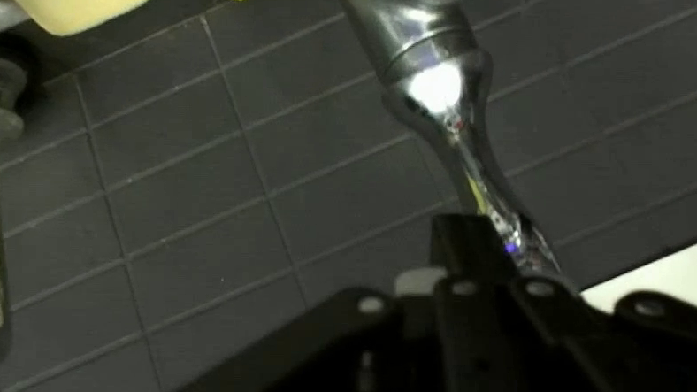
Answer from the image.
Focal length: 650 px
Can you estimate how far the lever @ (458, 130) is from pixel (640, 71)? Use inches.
7.6
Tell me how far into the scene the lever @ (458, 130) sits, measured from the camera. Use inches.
9.9
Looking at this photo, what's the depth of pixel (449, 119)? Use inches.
10.0
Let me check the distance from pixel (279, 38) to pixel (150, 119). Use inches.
4.0
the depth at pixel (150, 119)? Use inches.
17.1
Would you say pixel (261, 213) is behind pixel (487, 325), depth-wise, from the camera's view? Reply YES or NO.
YES
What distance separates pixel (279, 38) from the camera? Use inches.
17.0
